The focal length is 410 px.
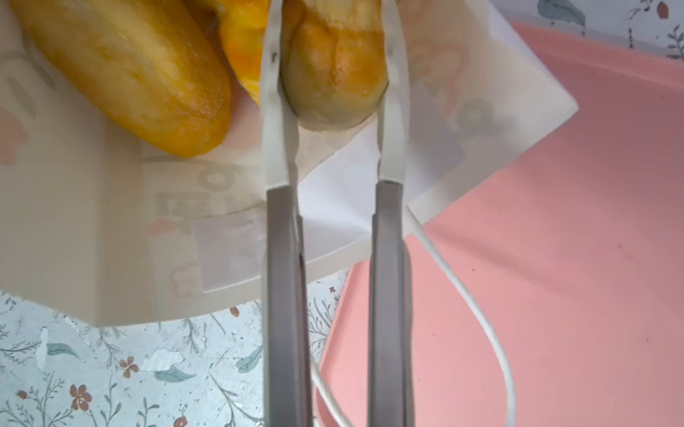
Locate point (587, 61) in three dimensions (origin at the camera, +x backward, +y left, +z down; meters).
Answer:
(-0.250, -0.150, -0.087)

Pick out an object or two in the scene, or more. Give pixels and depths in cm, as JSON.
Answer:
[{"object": "braided roll", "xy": [333, 69], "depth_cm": 11.9}]

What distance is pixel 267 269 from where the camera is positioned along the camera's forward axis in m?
0.089

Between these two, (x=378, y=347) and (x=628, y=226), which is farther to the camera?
(x=628, y=226)

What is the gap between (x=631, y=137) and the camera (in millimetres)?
243

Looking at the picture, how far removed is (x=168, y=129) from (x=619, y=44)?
0.871ft

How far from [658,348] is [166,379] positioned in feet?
1.044

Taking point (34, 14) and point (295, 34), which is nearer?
point (295, 34)

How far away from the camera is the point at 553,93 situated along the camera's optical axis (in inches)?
5.08

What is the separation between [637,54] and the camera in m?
0.243

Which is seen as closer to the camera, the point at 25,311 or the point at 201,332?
the point at 201,332

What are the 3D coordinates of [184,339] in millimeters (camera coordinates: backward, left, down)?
(-288, 113, 85)

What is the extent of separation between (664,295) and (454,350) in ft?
0.409

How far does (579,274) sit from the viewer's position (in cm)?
24.3

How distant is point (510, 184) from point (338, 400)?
170 mm

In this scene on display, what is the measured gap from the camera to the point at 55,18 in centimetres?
17.6

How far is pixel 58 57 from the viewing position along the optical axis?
182mm

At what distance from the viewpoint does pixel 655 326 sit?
23.5cm
